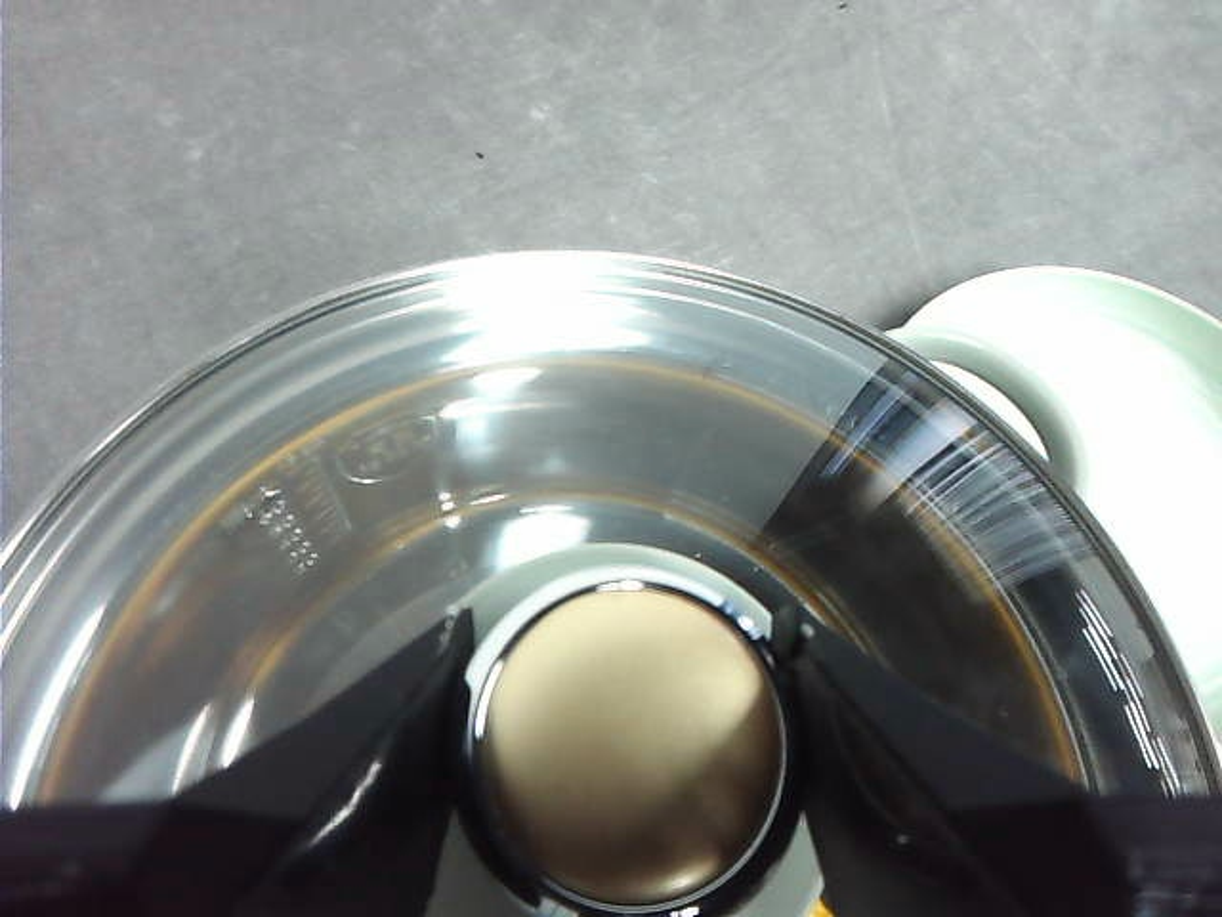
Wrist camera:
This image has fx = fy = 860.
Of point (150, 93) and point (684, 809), point (150, 93) is lower.
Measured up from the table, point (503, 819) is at 198mm.
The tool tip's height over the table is 177mm.
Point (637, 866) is 199mm above the table.
